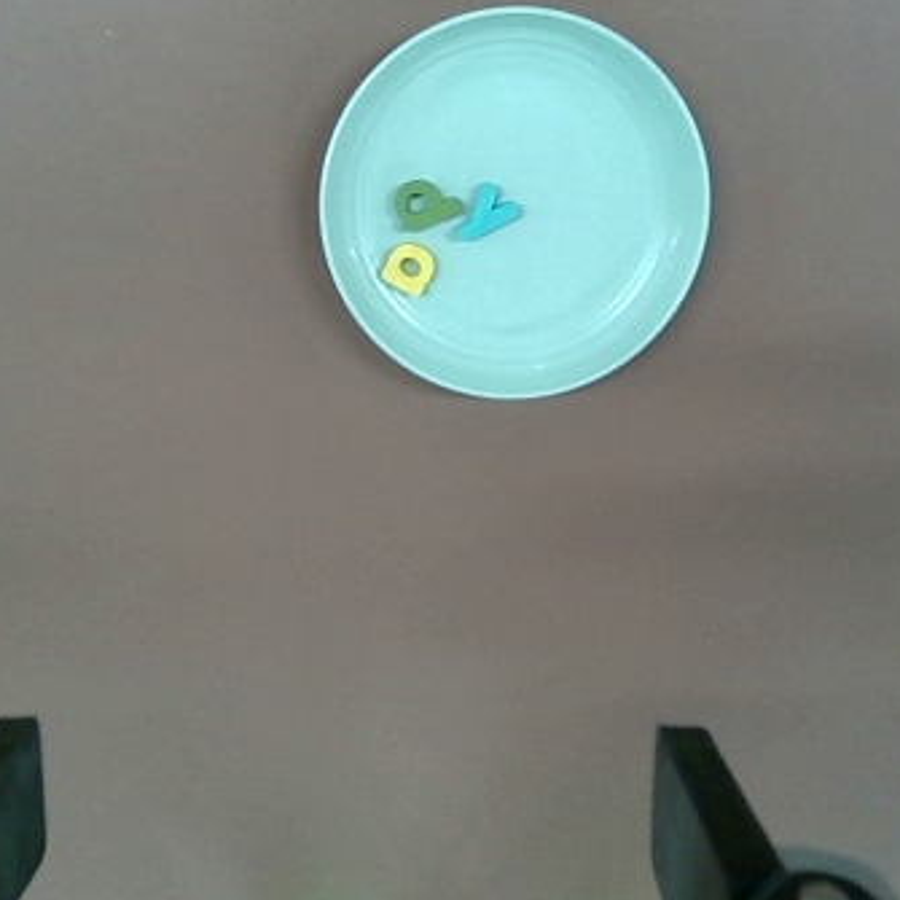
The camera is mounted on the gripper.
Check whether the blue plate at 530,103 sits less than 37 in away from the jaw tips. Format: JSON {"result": true}
